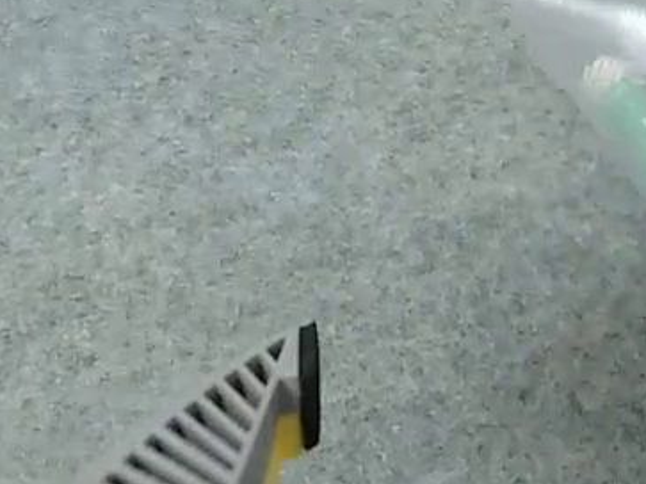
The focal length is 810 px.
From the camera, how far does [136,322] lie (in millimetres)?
347

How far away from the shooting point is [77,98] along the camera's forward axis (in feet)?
1.31

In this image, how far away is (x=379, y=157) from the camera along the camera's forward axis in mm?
383

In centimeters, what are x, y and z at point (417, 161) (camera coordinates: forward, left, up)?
(38.2, -4.5, 3.8)

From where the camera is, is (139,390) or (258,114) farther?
(258,114)

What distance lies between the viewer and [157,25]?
419 mm

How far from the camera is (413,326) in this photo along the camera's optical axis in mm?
345

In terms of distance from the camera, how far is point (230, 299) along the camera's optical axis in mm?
352

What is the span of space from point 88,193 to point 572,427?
0.23 meters

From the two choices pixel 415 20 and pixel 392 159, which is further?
pixel 415 20

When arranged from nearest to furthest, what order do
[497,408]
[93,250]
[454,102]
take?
[497,408] → [93,250] → [454,102]

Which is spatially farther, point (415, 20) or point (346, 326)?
point (415, 20)

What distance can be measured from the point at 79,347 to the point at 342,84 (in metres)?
0.18

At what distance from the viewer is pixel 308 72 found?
1.331 feet

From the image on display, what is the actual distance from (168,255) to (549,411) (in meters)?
0.18

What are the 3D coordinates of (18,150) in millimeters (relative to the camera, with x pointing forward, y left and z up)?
(386, 143, 43)

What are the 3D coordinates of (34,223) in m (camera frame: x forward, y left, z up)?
(0.369, 0.129, 0.008)

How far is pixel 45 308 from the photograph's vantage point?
1.149 ft

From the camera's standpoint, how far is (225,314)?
34.9 centimetres

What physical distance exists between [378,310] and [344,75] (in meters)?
0.13

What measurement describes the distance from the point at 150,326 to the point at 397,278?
4.26 inches

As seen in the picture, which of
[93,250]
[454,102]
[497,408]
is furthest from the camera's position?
[454,102]

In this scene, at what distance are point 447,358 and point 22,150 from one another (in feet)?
0.72
